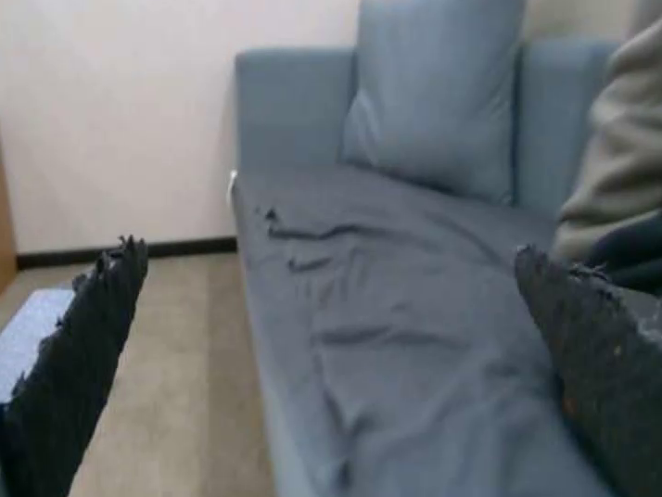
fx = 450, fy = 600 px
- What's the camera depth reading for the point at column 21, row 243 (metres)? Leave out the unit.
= 1.6
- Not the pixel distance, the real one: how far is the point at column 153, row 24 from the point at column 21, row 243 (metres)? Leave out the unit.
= 0.8
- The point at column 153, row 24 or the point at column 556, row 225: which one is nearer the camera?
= point at column 556, row 225
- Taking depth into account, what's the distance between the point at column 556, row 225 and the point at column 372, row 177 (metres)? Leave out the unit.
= 0.5
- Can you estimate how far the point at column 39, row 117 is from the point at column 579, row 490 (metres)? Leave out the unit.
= 1.7
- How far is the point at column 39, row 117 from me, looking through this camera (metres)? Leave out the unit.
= 1.5
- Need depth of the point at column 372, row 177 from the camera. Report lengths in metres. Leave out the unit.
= 1.3
